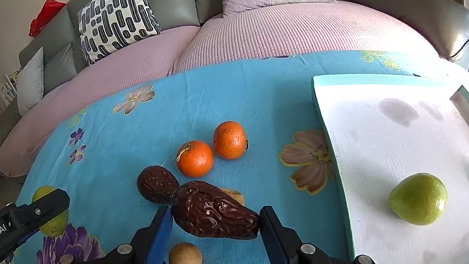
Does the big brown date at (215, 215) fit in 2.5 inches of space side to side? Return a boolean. True
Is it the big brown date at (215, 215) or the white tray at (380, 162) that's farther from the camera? The white tray.
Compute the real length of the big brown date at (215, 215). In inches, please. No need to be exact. 2 inches.
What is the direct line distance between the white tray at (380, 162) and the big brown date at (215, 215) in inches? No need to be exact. 6 inches.
